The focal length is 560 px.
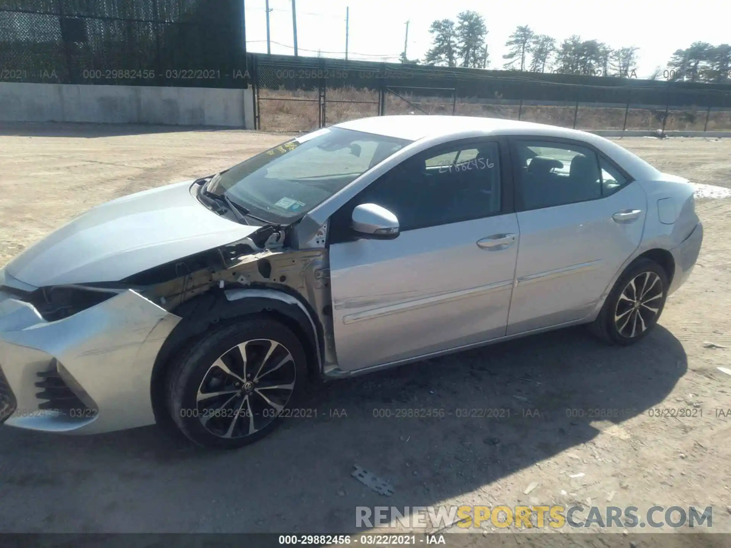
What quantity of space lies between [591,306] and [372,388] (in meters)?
1.70

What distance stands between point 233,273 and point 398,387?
144cm

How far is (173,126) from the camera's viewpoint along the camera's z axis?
1830 centimetres

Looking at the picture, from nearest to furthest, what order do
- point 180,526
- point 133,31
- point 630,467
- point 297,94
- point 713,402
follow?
point 180,526
point 630,467
point 713,402
point 133,31
point 297,94

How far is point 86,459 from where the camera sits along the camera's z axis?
2.92m

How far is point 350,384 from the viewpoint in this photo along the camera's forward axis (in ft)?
12.3

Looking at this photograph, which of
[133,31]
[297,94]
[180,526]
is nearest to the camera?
[180,526]

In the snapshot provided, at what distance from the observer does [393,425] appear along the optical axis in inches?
130

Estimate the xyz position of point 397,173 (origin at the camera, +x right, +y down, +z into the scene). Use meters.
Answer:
(0.19, -0.59, 3.28)

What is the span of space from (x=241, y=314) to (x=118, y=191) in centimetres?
630

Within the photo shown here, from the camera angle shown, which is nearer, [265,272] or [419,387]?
[265,272]

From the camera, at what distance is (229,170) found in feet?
13.8

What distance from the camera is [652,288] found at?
427cm

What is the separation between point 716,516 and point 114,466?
3.00 m

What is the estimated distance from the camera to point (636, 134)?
77.7 ft

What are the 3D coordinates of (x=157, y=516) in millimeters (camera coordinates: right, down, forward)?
(-951, 1111, 2561)

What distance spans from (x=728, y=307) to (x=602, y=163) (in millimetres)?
2223

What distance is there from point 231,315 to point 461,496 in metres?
1.45

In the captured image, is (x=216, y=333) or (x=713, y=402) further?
(x=713, y=402)

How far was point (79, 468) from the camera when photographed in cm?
285

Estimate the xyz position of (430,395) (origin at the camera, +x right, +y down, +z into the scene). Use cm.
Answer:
(42, 79, 363)

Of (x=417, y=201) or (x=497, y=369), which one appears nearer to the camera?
(x=417, y=201)

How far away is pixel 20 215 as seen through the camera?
679 centimetres
